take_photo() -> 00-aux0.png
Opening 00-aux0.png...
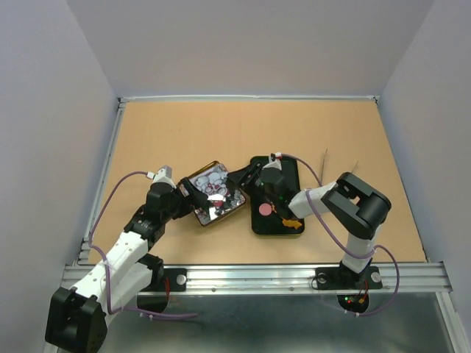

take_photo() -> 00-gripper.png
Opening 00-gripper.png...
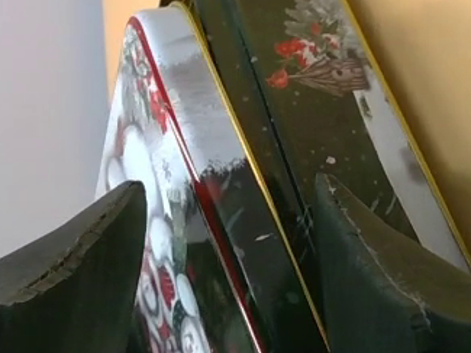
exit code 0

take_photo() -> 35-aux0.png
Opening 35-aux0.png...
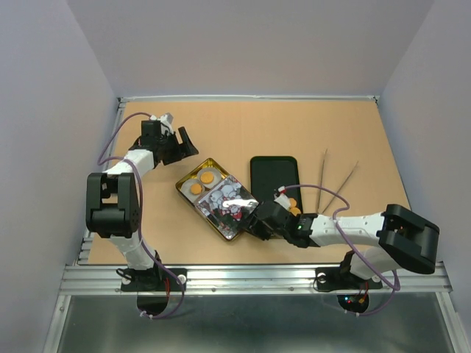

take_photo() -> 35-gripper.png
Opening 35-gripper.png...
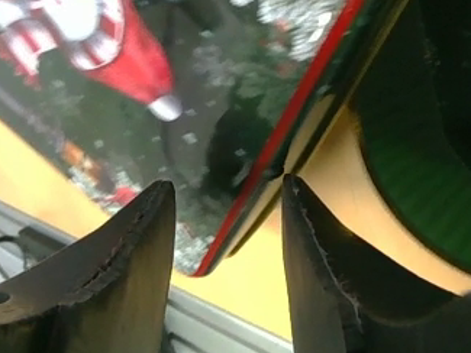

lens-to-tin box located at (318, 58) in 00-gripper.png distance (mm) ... 166
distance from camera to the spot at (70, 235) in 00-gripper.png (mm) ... 107
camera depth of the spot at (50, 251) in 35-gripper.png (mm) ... 455
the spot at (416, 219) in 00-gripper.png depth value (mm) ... 151
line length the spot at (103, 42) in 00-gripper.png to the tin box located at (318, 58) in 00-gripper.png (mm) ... 504
